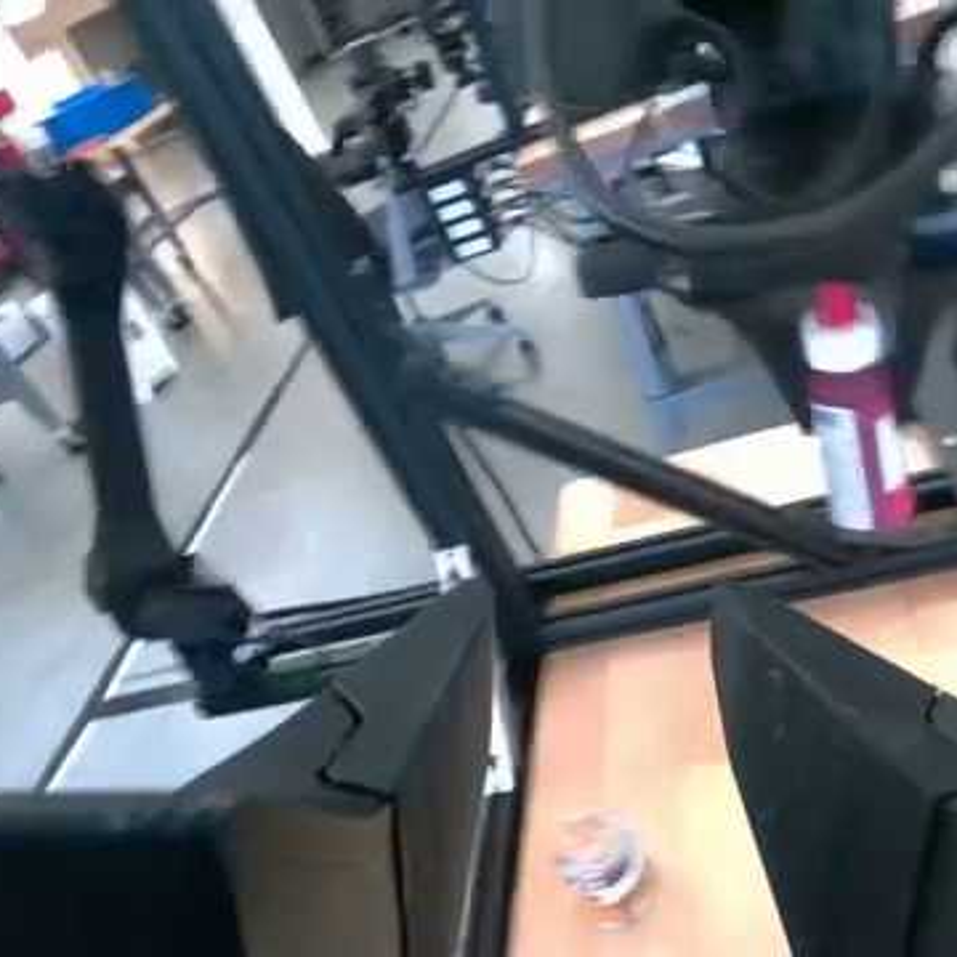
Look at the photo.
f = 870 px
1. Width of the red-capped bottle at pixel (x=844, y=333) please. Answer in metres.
0.029 metres.
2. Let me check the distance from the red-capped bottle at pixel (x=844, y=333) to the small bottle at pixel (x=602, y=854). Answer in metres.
0.265 metres.
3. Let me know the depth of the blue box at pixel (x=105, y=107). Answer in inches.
175.4 inches.
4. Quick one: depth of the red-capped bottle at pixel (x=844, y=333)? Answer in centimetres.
31.1 centimetres.
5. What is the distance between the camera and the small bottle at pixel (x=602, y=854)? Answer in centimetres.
41.0 centimetres.
